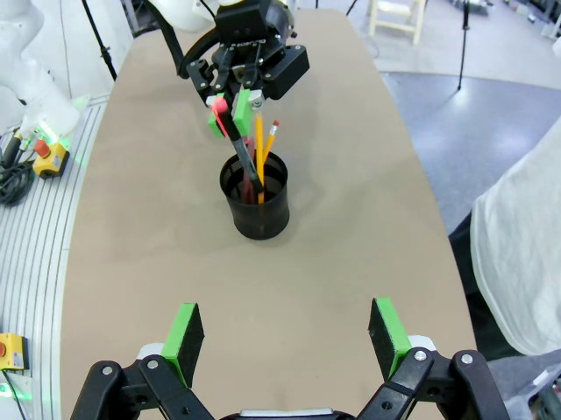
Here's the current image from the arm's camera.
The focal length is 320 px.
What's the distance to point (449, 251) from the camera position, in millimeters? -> 422
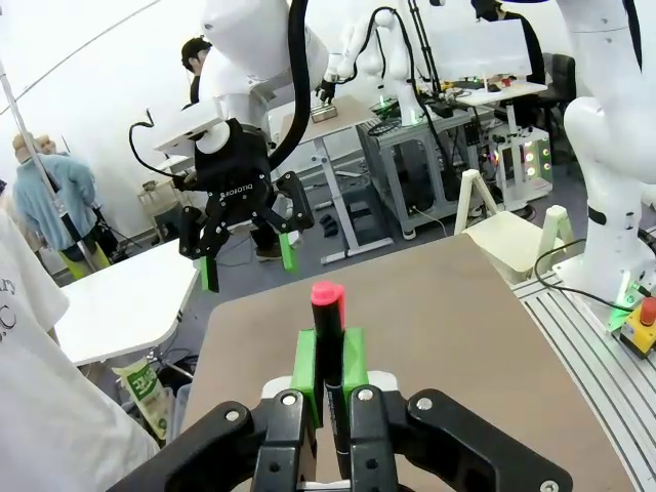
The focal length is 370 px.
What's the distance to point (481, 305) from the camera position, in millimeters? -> 591
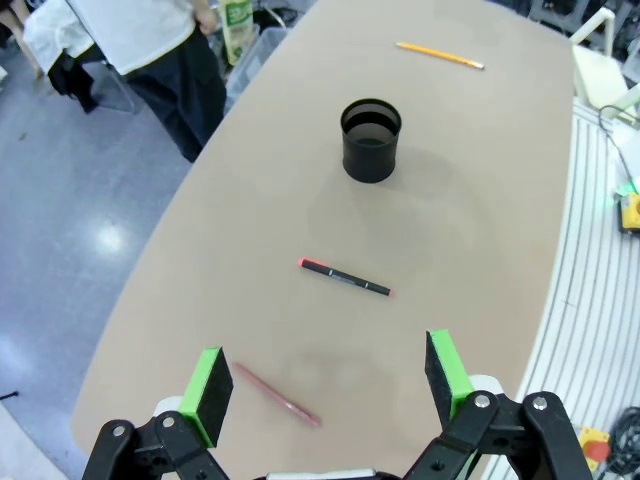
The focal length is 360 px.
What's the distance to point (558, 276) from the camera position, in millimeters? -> 598
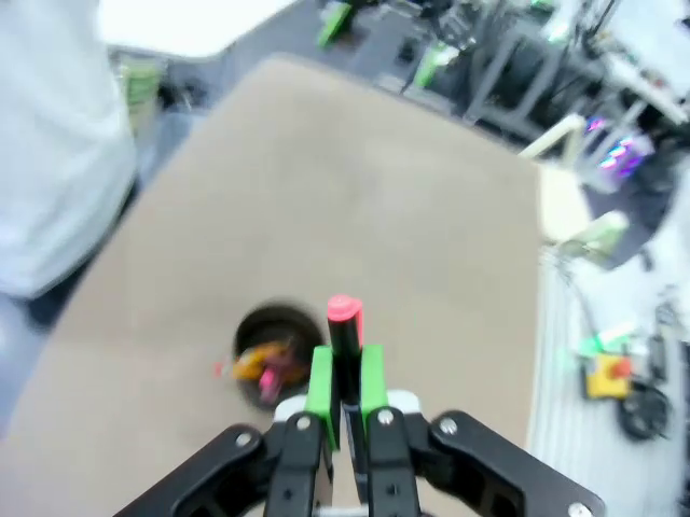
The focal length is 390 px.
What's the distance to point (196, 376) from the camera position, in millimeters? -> 399
